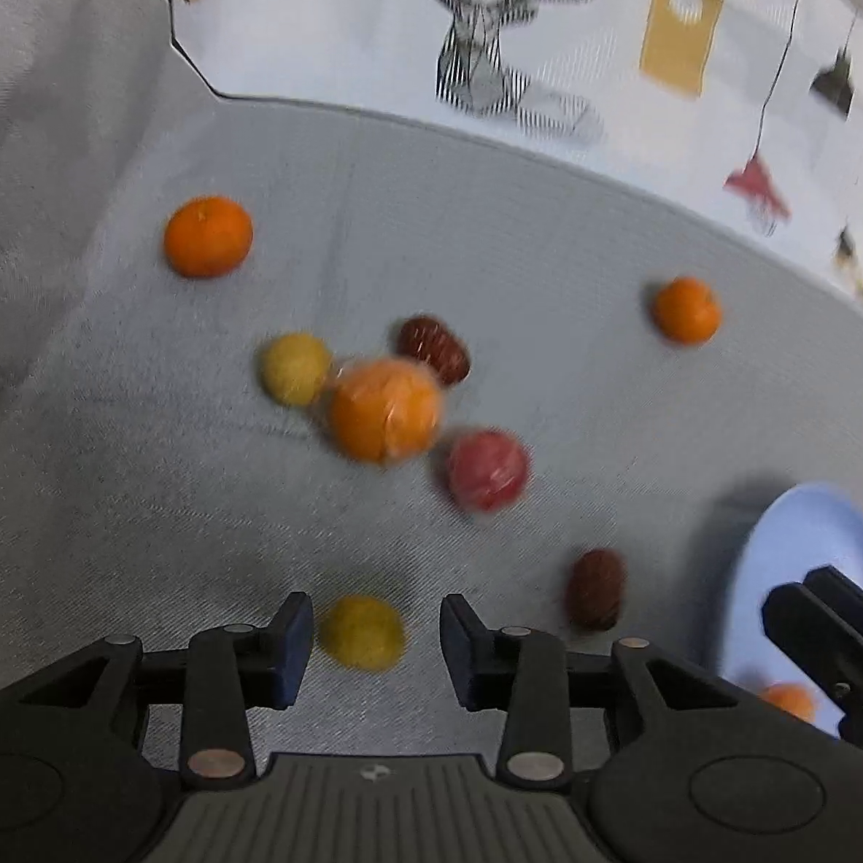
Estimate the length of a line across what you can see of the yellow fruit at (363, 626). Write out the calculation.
Real size ≈ 2.5 cm
Edge pixels: (354, 669), (370, 597)
Apparent size = √((370 - 354)² + (669 - 597)²) = 74 px
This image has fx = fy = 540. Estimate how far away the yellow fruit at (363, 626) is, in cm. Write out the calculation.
Distance from the camera = focal length · real size / apparent size = 540 · 2.5 / 74 = 18.2 cm
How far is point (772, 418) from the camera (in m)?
0.266
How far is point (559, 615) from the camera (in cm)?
20.7
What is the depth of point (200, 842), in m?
0.046
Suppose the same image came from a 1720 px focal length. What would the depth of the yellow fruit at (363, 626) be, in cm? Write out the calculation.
Distance from the camera = focal length · real size / apparent size = 1720 · 2.5 / 74 = 58.1 cm
